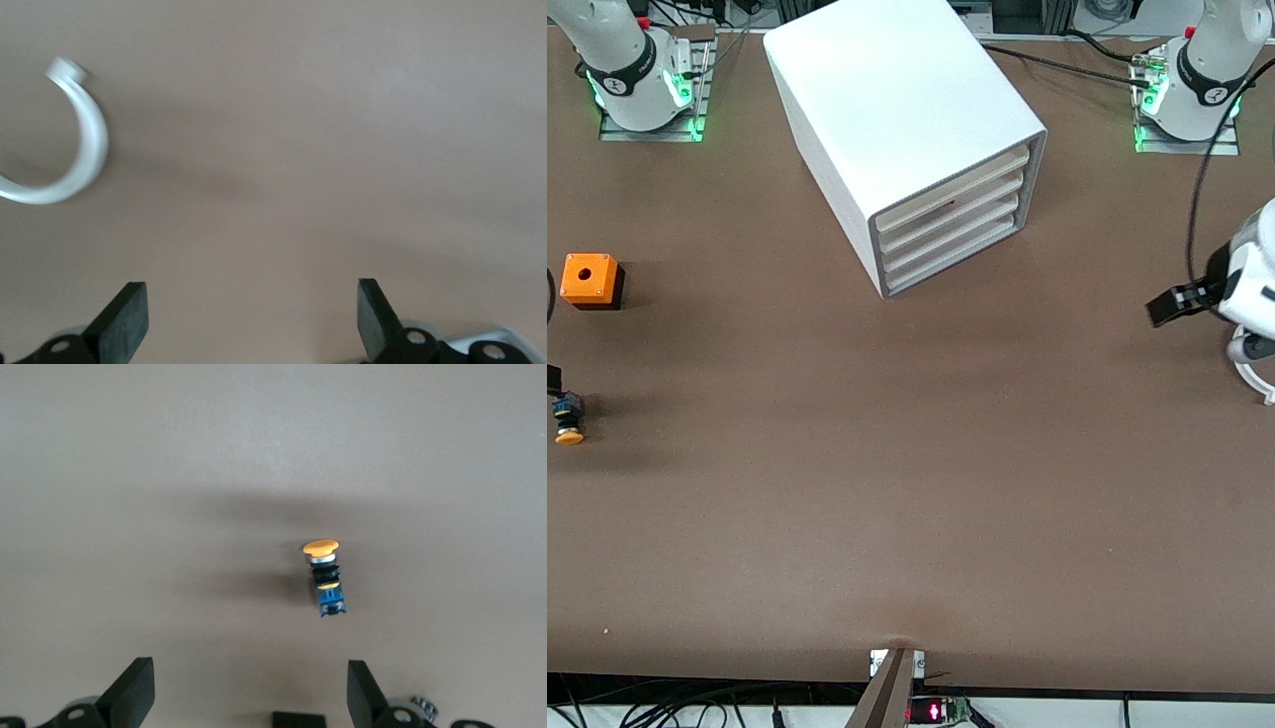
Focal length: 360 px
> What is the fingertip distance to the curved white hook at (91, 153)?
33.5 centimetres
